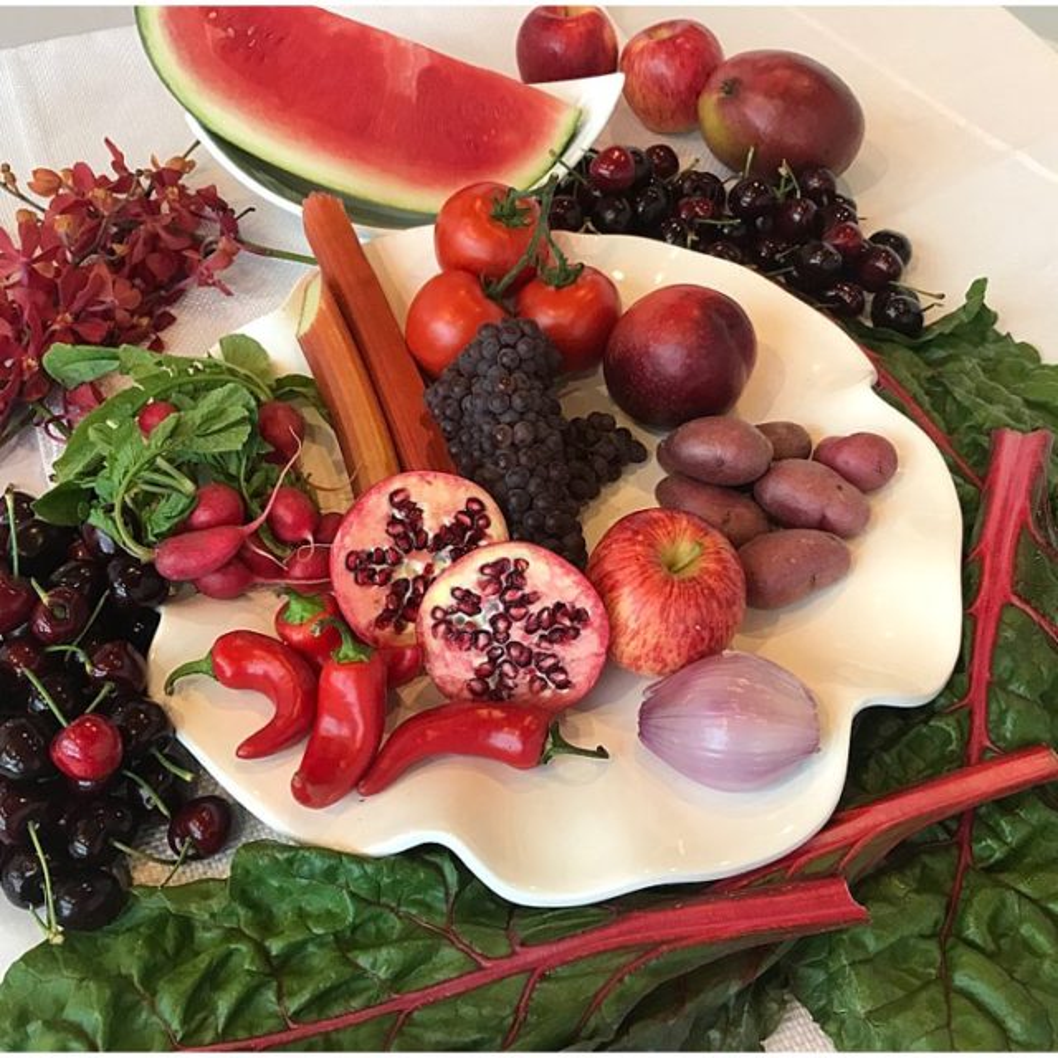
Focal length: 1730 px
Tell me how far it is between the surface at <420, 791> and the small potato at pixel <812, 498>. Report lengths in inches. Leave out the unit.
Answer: 9.5
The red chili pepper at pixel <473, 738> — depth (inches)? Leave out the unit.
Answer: 30.3
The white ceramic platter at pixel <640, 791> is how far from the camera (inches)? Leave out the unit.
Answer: 30.2
